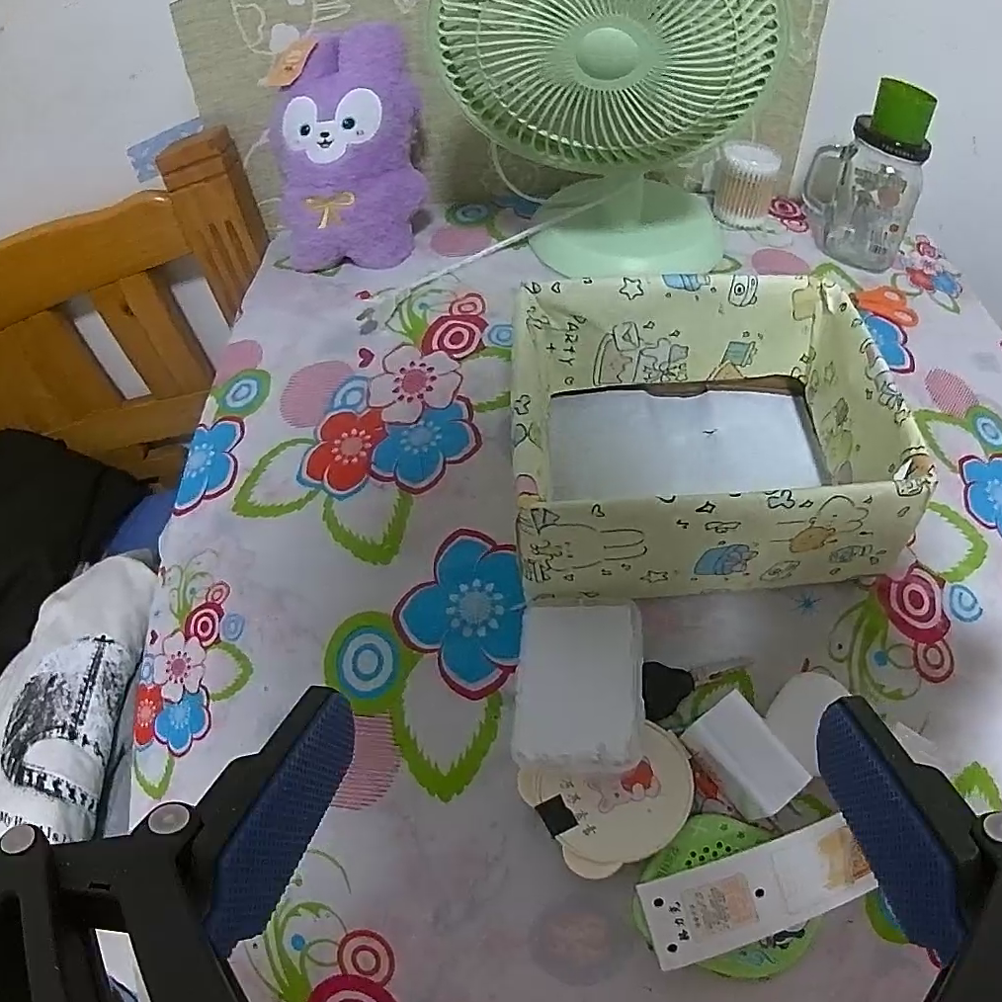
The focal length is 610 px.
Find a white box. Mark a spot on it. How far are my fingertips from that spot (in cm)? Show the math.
Where the fingertips would meet: at (581, 681), depth: about 13.1 cm
White box: at (577, 683), depth: about 26.9 cm
Ahead = object depth - fingertip depth = 26.9 - 13.1 = 13.8 cm
Right of the fingertips: about -0.2 cm
Down from the fingertips: about 3.8 cm
Total distance = sqrt(ahead^2 + right^2 + down^2) = sqrt(13.8^2 + (-0.2)^2 + 3.8^2) = 14.3 cm
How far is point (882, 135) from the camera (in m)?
0.391
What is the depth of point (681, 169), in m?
0.543
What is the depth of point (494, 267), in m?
0.483
